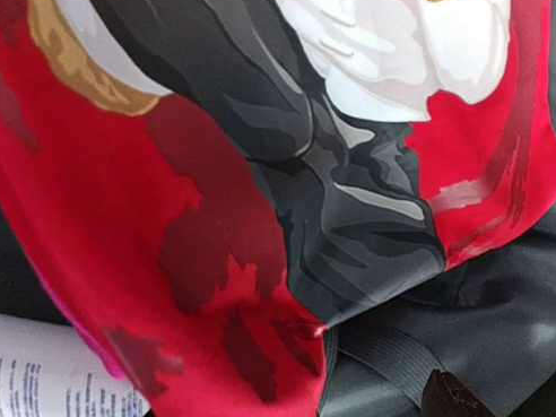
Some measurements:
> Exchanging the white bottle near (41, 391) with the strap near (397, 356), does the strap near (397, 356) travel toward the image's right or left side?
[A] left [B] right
A
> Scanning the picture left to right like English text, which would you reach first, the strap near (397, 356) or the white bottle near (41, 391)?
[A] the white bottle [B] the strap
A
